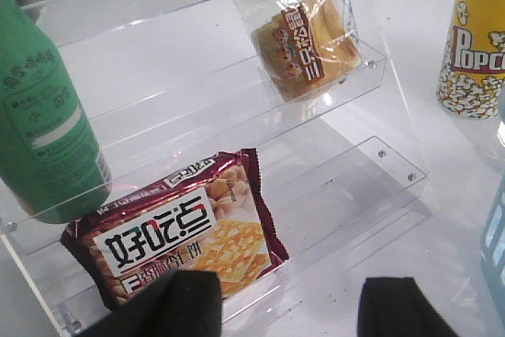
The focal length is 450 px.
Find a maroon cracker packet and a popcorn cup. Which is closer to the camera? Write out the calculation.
Maroon cracker packet: pixel (203, 219), depth ≈ 33.0 cm
Popcorn cup: pixel (494, 34), depth ≈ 47.1 cm
Comparison: 33.0 < 47.1
Closer: maroon cracker packet
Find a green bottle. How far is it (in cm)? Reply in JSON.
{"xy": [53, 167], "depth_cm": 29.0}
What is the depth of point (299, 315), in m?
0.391
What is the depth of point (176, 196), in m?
0.311
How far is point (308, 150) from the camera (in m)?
0.528
